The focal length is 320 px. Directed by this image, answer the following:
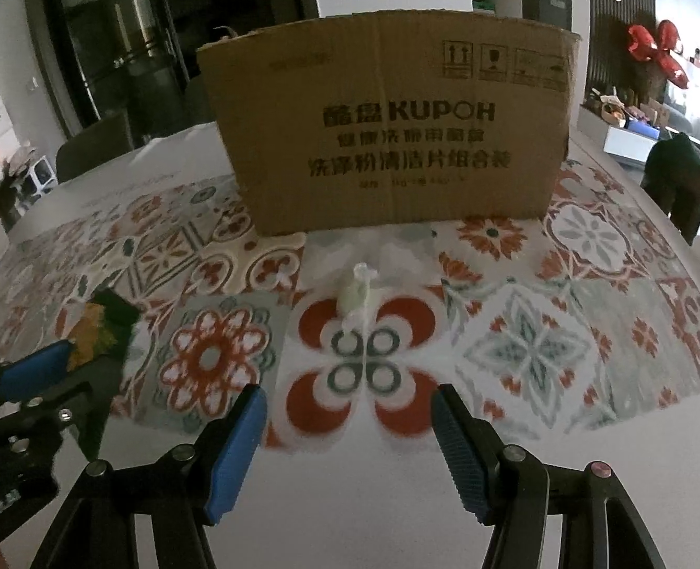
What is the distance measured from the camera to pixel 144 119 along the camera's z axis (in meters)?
1.326

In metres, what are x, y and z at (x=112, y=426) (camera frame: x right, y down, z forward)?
(-0.149, 0.086, 0.146)

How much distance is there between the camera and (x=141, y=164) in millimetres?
483

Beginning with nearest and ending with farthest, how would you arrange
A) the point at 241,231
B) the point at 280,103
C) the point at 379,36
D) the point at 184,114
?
the point at 379,36, the point at 280,103, the point at 241,231, the point at 184,114

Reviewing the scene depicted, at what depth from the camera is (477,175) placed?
0.197m

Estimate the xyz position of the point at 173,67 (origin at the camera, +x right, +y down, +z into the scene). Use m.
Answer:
(-0.848, -1.067, 1.123)

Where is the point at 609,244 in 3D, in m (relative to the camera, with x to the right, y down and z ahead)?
(0.208, -0.035, 0.196)

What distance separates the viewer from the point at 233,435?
0.081 metres

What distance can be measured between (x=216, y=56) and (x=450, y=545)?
26.5cm

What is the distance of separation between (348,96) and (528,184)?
0.139 m

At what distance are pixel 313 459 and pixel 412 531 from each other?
56 mm

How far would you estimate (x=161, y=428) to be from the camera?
0.476 feet

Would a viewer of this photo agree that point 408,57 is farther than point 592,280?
No

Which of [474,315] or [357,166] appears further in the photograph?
[357,166]

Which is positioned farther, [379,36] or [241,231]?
[241,231]

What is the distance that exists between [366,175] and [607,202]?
0.242 m

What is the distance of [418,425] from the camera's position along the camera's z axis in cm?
13.5

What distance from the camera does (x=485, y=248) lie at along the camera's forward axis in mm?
206

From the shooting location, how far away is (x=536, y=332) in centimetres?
15.8

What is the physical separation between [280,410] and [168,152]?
0.538 meters

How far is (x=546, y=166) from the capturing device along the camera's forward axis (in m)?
0.184

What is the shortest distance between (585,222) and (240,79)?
276 mm

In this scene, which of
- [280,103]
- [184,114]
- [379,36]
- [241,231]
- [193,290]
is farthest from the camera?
[184,114]
